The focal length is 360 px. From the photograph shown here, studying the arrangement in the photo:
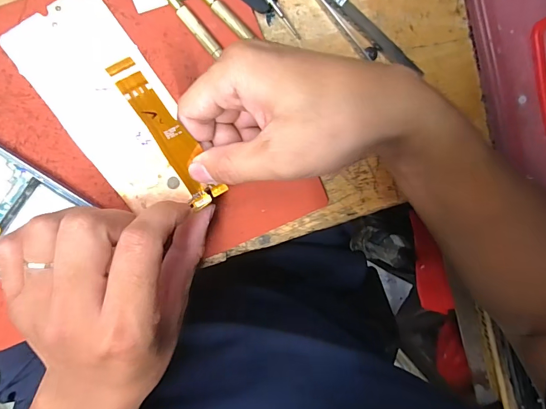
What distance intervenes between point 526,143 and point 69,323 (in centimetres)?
38.3

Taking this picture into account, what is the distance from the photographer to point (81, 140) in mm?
243

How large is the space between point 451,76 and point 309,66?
160 mm

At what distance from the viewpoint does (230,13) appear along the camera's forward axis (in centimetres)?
23.2

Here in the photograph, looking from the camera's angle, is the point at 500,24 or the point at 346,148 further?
the point at 500,24

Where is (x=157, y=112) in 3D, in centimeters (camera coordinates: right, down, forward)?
(-6.3, -5.1, 19.5)

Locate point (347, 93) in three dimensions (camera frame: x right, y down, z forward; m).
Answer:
(0.036, -0.054, 0.170)

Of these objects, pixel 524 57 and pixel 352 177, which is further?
pixel 524 57

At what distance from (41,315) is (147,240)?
6.0 cm

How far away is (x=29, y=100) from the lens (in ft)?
0.759

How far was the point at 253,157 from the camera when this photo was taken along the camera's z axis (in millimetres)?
189

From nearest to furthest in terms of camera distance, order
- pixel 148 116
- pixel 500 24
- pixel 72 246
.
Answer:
pixel 72 246, pixel 148 116, pixel 500 24

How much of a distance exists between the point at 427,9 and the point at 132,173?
248 millimetres

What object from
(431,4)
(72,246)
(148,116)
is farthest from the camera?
(431,4)

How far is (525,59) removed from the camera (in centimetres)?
31.6

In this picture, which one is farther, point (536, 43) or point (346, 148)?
point (536, 43)

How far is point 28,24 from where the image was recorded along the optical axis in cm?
21.9

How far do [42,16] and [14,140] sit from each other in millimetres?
81

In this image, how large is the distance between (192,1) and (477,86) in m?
0.224

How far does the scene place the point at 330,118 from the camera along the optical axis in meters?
0.171

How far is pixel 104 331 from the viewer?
0.174m

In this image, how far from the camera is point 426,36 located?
0.873ft

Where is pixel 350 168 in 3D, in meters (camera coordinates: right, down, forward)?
(0.060, -0.029, 0.279)
